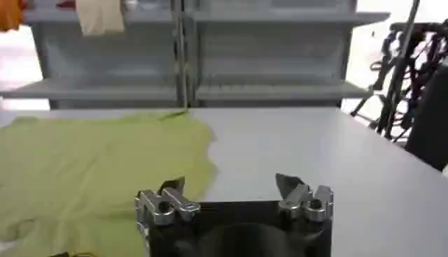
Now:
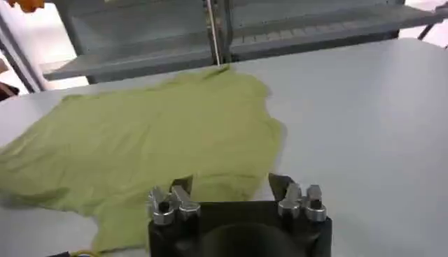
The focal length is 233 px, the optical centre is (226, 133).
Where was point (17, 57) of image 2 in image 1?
out of view
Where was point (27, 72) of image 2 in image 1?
out of view
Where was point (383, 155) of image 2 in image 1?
hidden
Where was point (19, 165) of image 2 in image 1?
out of view
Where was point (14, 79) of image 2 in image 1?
out of view
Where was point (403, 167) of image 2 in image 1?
hidden
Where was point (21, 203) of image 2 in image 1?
out of view
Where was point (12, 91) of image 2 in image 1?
out of view
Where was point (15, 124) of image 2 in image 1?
out of view
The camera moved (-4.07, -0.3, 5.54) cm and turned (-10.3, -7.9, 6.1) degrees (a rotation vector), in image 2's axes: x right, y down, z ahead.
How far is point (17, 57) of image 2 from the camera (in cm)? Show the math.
In image 1: out of view, so can't triangulate
Estimated depth ~ 176.0 cm
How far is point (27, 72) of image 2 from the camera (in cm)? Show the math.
In image 1: out of view, so can't triangulate
Estimated depth ~ 182.8 cm
